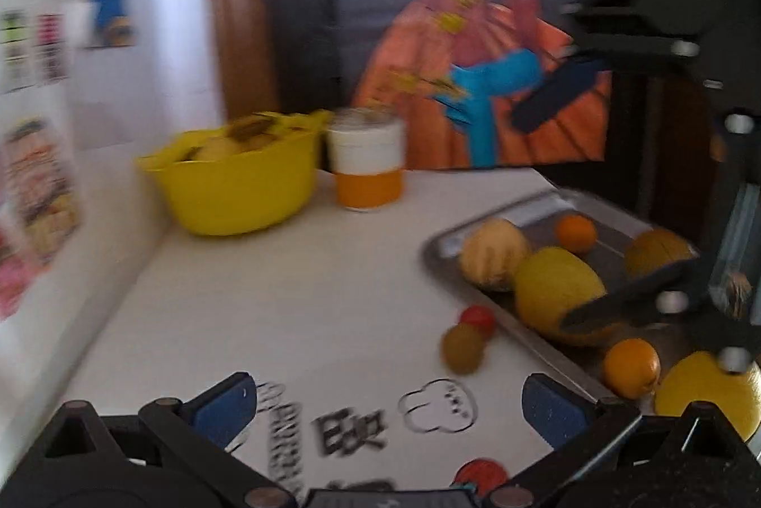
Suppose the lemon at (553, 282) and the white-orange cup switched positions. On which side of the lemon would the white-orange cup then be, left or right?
right
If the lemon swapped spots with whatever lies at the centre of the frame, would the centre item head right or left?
right
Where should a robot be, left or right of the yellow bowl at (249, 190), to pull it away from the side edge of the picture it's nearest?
right
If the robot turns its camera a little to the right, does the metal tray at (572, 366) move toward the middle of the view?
yes
